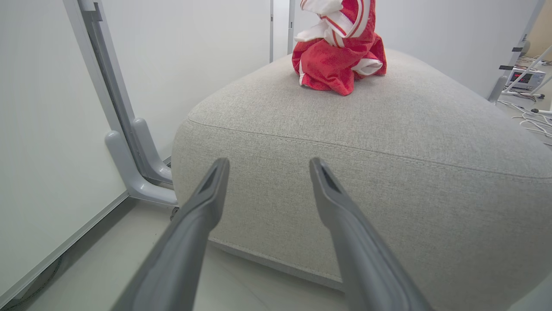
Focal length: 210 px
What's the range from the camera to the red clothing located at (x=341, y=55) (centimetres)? 30.5 cm
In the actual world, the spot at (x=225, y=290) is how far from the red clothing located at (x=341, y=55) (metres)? 0.478 m
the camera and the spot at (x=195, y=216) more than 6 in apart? No
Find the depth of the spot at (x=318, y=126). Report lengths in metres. 0.271 m
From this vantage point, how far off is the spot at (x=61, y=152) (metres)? 0.390 m
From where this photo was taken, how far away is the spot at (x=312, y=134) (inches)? 10.4 in
